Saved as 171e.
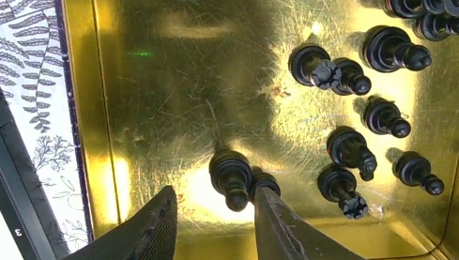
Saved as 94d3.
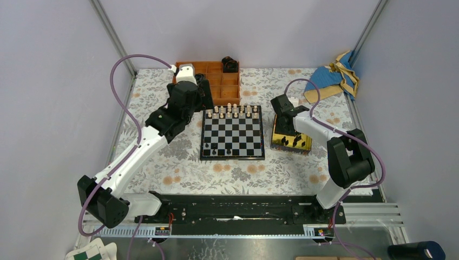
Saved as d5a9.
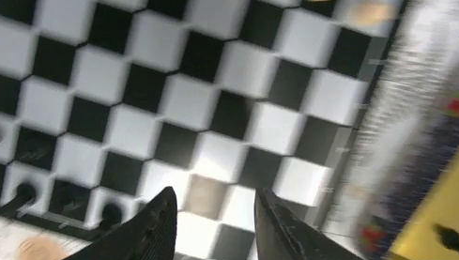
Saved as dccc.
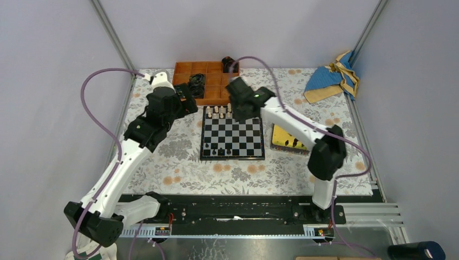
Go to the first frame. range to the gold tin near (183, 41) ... 17.4 centimetres
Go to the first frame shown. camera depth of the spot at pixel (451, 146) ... 19.9 centimetres
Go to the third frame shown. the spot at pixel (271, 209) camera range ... 11.6 centimetres
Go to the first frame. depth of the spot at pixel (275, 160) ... 19.5 centimetres
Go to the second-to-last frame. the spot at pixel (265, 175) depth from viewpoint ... 29.4 centimetres
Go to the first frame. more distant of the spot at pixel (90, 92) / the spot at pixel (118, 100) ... The spot at pixel (118, 100)
